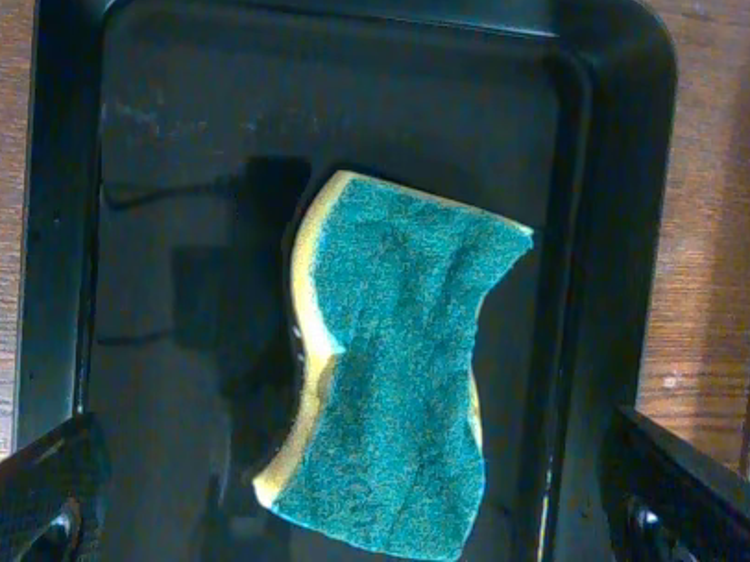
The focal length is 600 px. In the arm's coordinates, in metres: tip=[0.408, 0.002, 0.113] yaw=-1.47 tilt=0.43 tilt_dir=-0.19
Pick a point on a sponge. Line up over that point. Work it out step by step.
Sponge: pixel (403, 256)
Where the gripper would land: (316, 326)
Offset right in the image ≈ 0.026 m
Offset up in the image ≈ 0.022 m
Image right, in the arm's axes = (cos(yaw), sin(yaw)) = (cos(-1.47), sin(-1.47)) = (0.101, -0.995)
Image up, in the arm's axes = (-sin(yaw), cos(yaw)) = (0.995, 0.101)
Move = offset right × image right + offset up × image up = 0.026 × (0.101, -0.995) + 0.022 × (0.995, 0.101) = (0.025, -0.024) m
New position = tip + move = (0.408, 0.002) + (0.025, -0.024) = (0.433, -0.022) m
Length of the move = √(0.025² + (-0.024)²) = 0.035 m
Lined up to begin with (within 0.02 m)? 0.035 ≥ 0.02, so no
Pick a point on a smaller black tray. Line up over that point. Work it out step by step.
Smaller black tray: pixel (255, 61)
Where the gripper would land: (316, 326)
Offset right in the image ≈ -0.019 m
Offset up in the image ≈ 0.087 m
Image right, in the arm's axes = (cos(yaw), sin(yaw)) = (cos(-1.47), sin(-1.47)) = (0.101, -0.995)
Image up, in the arm's axes = (-sin(yaw), cos(yaw)) = (0.995, 0.101)
Move = offset right × image right + offset up × image up = -0.019 × (0.101, -0.995) + 0.087 × (0.995, 0.101) = (0.085, 0.028) m
New position = tip + move = (0.408, 0.002) + (0.085, 0.028) = (0.493, 0.030) m
Length of the move = √(0.085² + 0.028²) = 0.089 m
Lined up to begin with (within 0.02 m)? 0.089 ≥ 0.02, so no
